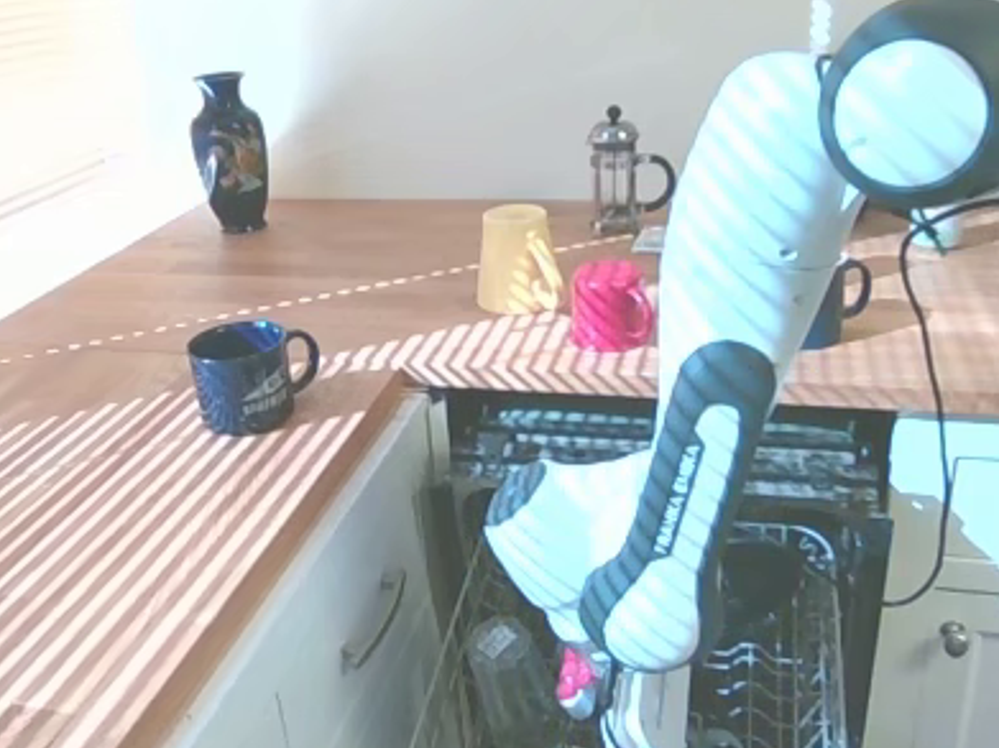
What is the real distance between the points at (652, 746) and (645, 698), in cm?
3.7
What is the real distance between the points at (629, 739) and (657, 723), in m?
0.04
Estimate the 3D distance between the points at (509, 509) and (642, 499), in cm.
14.8
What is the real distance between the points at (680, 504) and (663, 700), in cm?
26.7
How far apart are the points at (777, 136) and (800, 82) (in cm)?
3.3
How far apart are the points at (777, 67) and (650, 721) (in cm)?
51.3
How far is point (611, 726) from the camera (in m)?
0.78
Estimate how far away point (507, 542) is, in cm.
78.7
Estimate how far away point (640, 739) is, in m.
0.78
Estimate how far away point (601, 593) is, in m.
0.69
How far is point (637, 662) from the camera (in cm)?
69.6
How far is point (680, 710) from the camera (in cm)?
85.0
